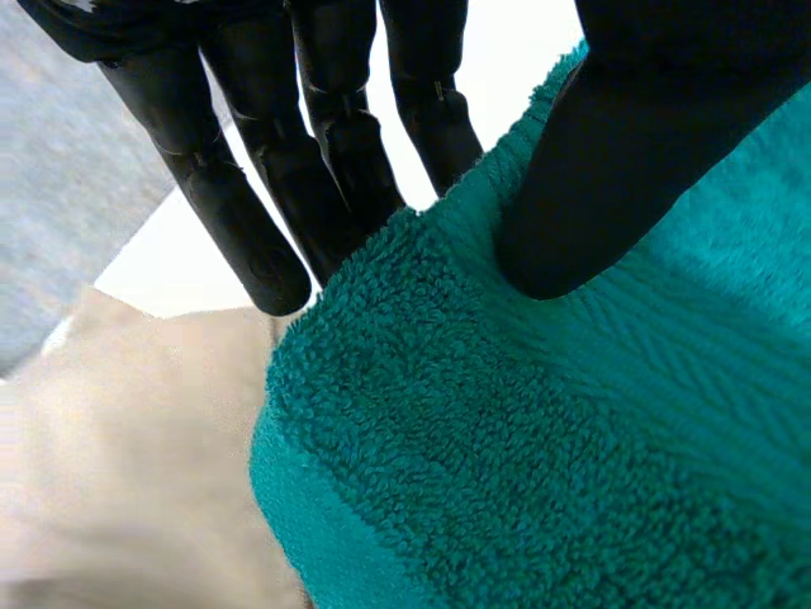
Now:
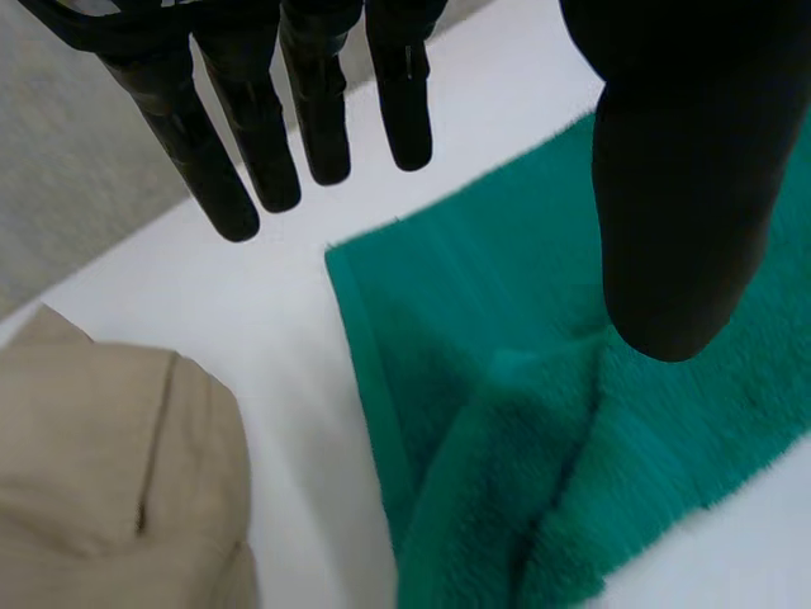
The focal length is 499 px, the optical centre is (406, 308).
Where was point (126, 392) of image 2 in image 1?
[221, 378]
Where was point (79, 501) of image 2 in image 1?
[201, 561]
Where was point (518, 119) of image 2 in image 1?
out of view
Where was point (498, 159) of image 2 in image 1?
out of view
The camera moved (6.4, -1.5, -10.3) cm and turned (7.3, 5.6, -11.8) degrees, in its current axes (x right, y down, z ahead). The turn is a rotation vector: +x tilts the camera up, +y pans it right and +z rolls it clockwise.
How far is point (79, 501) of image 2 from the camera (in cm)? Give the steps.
In image 1: (201, 561)
Lens distortion: small
Corrected for the turn = (201, 561) rotated by (-7.3, -5.6, 11.8) degrees = (62, 603)
Disparity in y = 603 - 501 = 102 px
Pixels from centre = 603 - 308 = 295 px
Depth = (focal length * move down - pixels from centre * move ahead) / disparity = (499 * (-1.5) - 295 * (-10.3)) / 102 = (-748.5 - (-3038.5)) / 102 = 2290 / 102 = 22.5 cm
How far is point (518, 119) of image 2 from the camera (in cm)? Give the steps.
In image 1: out of view, so can't triangulate
Estimated depth: about 39.6 cm
